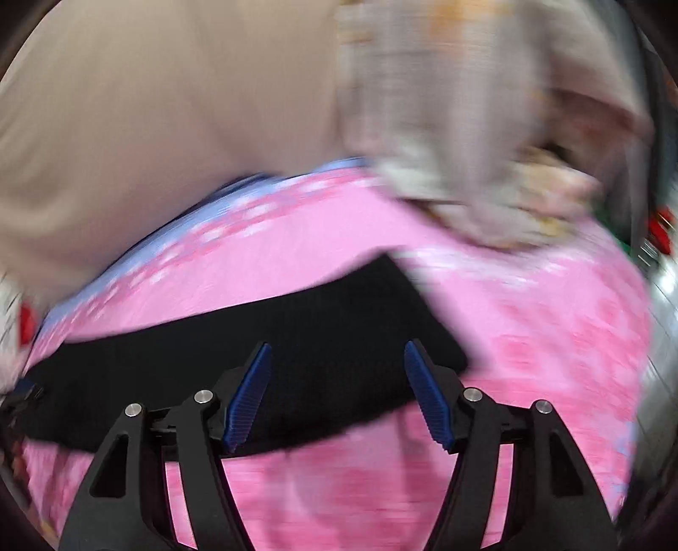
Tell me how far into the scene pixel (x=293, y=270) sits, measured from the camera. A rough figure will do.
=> Along the camera's viewing axis, pixel (x=293, y=270) is 297 mm out.
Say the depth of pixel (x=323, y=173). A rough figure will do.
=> From where the picture was taken, pixel (x=323, y=173) is about 454 mm away.
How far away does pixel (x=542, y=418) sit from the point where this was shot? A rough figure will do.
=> The image puts pixel (x=542, y=418) at a depth of 54 mm.
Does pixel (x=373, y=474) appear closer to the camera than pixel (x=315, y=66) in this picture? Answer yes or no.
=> Yes.
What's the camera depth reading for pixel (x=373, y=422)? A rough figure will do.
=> The distance between the lens and pixel (x=373, y=422) is 144 mm.
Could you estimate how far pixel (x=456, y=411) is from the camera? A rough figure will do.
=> Measured from the camera, pixel (x=456, y=411) is 68 mm away.
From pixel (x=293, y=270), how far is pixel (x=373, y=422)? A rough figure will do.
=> In the real scene, pixel (x=293, y=270) and pixel (x=373, y=422) are separated by 197 mm, point to point.
